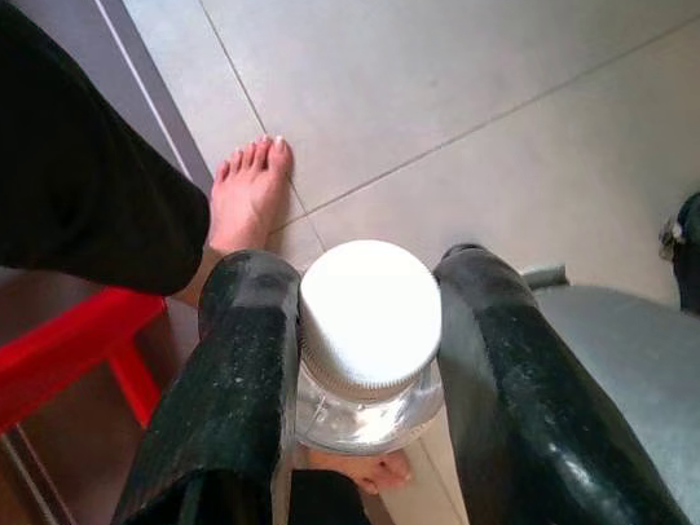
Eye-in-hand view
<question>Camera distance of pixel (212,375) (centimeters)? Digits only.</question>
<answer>6.2</answer>
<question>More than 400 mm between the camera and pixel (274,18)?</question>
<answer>yes</answer>
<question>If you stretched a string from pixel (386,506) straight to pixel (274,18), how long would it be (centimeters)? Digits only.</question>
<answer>63.5</answer>
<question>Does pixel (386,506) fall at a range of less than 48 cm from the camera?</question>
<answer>no</answer>
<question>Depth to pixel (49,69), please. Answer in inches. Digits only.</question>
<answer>8.5</answer>
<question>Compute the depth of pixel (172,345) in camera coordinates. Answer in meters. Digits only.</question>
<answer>0.697</answer>
